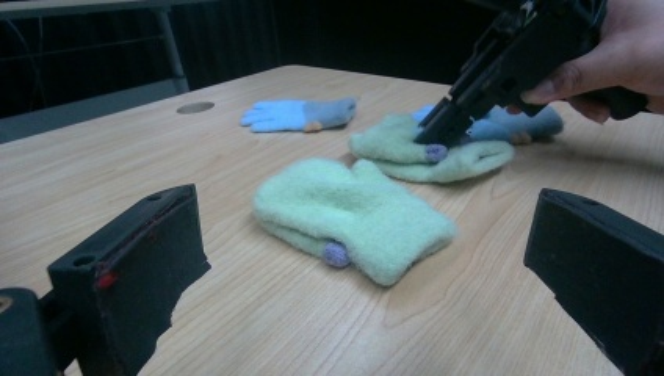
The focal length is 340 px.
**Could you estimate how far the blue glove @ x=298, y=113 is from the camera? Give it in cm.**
Its depth is about 37.5 cm.

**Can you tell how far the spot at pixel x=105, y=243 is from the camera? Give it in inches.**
Depth: 2.5 in.

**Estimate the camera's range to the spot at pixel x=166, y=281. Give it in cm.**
The camera is 7.6 cm from the spot at pixel x=166, y=281.

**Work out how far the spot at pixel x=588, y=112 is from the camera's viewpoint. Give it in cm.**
Depth: 24.8 cm.

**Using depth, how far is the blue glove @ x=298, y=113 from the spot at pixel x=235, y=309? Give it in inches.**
The distance is about 10.0 in.

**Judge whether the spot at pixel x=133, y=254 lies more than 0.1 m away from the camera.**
nope

